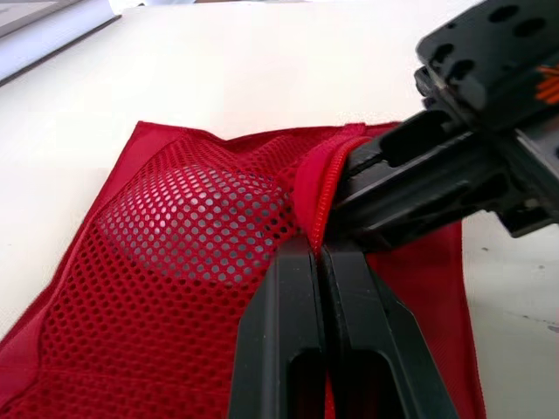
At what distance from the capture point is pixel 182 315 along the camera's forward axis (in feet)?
0.367

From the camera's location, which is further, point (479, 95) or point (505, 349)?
point (505, 349)

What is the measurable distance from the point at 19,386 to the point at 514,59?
0.559ft

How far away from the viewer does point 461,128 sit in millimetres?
91

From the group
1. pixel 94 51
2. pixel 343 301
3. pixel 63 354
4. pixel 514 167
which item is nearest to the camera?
pixel 343 301

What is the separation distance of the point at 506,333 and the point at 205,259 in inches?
4.33

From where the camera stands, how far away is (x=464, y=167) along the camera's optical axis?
0.301 feet

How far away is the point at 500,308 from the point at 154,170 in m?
0.162

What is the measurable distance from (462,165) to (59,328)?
0.463 ft

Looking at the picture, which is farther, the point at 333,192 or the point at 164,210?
the point at 164,210

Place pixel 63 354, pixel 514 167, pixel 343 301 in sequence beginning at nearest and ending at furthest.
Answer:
pixel 343 301 < pixel 514 167 < pixel 63 354

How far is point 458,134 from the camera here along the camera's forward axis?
3.61 inches

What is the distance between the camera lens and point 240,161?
160 millimetres

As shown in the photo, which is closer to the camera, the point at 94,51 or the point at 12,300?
the point at 12,300

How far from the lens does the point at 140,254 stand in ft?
0.414

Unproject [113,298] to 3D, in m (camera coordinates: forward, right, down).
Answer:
(0.122, -0.061, 0.031)

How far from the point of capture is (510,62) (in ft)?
0.247

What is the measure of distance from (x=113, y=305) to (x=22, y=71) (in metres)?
0.389

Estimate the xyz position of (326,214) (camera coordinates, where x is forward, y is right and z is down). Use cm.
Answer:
(9.2, 1.2, 0.0)

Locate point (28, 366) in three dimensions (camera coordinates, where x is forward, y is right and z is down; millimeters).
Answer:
(116, -87, 52)

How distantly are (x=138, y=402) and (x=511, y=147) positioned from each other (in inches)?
4.82

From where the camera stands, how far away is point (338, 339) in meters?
0.060

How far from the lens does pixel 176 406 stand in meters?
0.097
